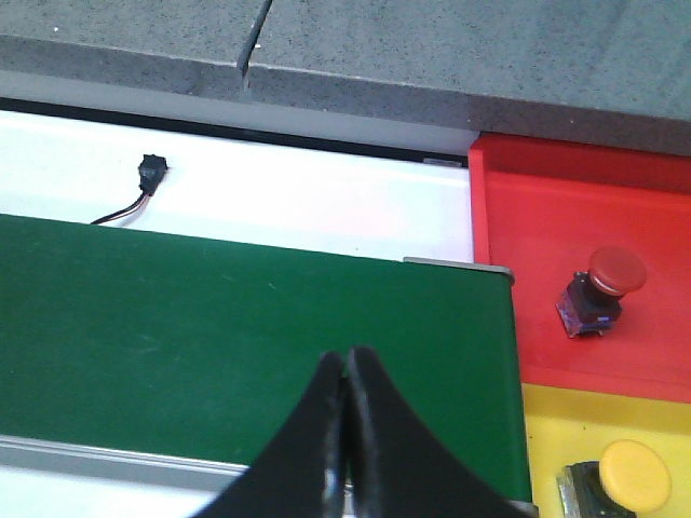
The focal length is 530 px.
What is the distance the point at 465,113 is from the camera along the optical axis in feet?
1.545

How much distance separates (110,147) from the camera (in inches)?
20.55

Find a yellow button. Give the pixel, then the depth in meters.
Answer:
[626,479], 0.286 meters

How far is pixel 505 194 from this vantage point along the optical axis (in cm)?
51.3

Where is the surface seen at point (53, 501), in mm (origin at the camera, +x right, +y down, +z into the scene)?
(-181, 160, 336)

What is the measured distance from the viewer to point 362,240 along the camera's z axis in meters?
0.471

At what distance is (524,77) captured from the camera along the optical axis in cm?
47.3

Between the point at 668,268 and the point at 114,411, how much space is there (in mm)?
452

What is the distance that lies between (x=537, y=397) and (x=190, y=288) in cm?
25.0

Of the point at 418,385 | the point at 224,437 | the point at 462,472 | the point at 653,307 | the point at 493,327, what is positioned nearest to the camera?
the point at 462,472

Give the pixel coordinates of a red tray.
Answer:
(572, 271)

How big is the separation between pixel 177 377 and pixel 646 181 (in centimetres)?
45.8

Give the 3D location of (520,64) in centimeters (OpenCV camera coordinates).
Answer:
(16.2, -16.5, 48.4)

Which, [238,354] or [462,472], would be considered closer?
[462,472]

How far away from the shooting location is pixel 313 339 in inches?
13.23

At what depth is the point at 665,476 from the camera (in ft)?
0.945

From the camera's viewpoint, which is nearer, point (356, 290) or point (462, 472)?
point (462, 472)

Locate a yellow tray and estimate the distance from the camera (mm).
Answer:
(561, 433), 378 mm

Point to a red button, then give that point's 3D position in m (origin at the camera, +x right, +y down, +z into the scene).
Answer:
(604, 287), at (0.182, 0.028, 0.372)

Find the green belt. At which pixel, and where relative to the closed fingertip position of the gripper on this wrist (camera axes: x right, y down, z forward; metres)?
(217, 336), offset (-0.081, 0.024, 0.217)

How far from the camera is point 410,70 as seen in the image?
1.538 ft

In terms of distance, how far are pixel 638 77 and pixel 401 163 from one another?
0.225m
